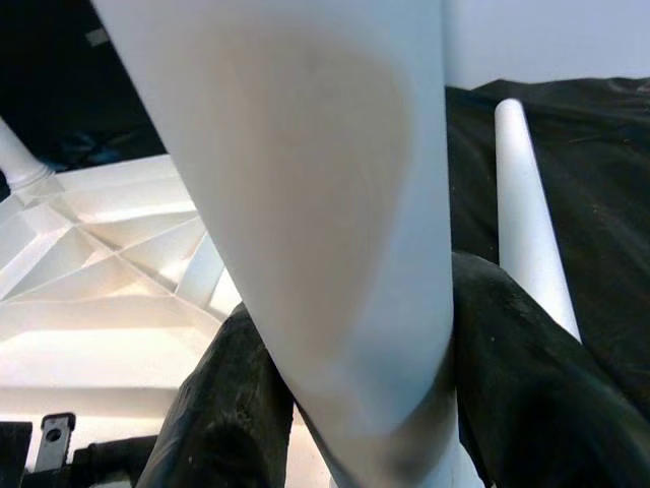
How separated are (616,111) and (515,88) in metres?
0.116

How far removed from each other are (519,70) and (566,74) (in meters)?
0.053

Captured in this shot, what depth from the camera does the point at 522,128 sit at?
457mm

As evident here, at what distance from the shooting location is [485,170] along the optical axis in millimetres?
437

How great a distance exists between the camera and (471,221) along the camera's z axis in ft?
1.230

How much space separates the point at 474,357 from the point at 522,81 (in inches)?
21.56

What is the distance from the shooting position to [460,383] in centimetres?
6.6

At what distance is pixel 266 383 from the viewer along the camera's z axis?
61 mm

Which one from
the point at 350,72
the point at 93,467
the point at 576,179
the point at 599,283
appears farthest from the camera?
the point at 576,179

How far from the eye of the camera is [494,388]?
0.190 ft

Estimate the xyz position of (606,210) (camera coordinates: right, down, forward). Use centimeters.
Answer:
(25.3, -2.6, 36.8)

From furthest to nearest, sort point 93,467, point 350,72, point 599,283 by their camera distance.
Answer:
point 599,283 > point 93,467 > point 350,72

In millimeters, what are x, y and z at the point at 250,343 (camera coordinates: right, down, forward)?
(-12, 16, 64)

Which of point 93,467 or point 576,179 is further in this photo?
point 576,179

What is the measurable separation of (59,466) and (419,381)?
0.687 ft

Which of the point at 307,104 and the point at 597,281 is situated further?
the point at 597,281

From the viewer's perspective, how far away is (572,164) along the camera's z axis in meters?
0.439

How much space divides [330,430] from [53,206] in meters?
0.531

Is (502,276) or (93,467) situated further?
(93,467)

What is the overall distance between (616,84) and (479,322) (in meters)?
0.563

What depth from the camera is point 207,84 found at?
0.174ft

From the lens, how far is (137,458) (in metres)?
0.215

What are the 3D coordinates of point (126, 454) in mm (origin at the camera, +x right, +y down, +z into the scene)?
(-105, 113, 216)
